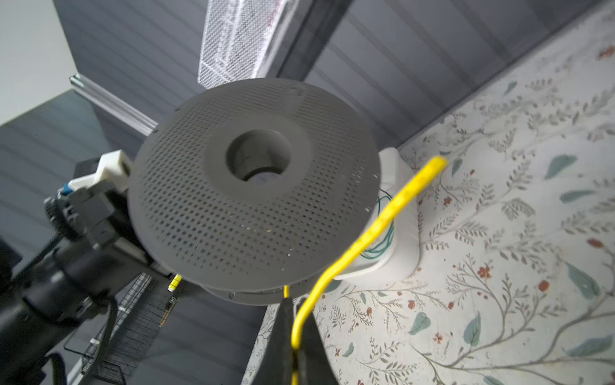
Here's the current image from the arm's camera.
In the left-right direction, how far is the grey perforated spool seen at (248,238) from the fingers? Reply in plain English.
Maybe 3.1 cm to the left.
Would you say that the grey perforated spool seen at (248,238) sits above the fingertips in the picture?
Yes.
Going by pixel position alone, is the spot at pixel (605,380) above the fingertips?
No.
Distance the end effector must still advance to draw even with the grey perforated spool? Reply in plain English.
I'd say 5.4 cm.
